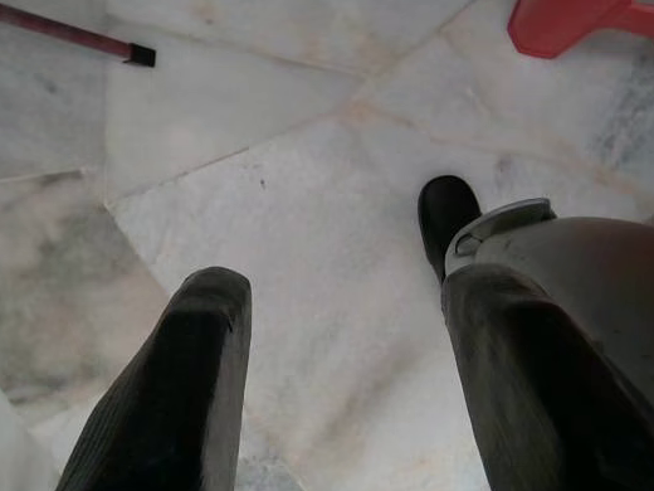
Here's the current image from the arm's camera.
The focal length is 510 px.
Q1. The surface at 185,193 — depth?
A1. 25.6 in

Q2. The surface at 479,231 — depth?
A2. 12.9 in

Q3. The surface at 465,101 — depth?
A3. 23.7 in

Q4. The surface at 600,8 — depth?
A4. 17.5 in

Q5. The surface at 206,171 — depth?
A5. 25.3 in

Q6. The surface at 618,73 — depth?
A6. 22.9 in

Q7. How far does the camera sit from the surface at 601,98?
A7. 23.1 in

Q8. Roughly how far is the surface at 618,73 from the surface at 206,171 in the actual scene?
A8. 19.4 in

